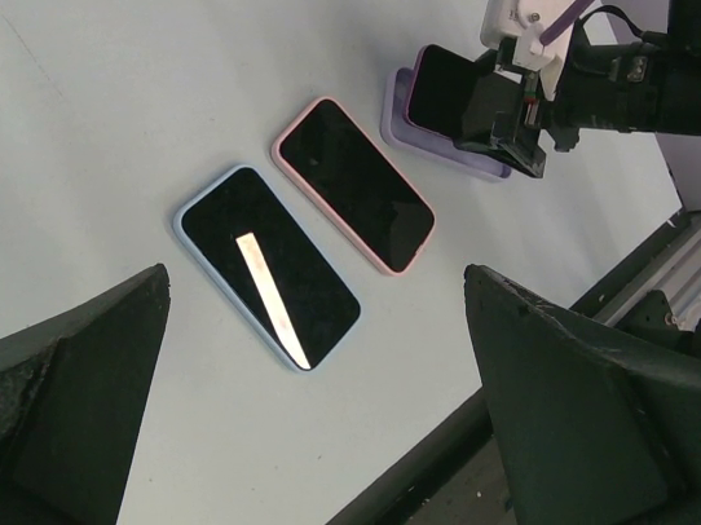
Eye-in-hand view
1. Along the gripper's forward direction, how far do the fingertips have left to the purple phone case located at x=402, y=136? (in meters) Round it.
0.26 meters
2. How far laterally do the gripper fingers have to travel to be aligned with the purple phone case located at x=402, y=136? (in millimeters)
Right by 76 millimeters
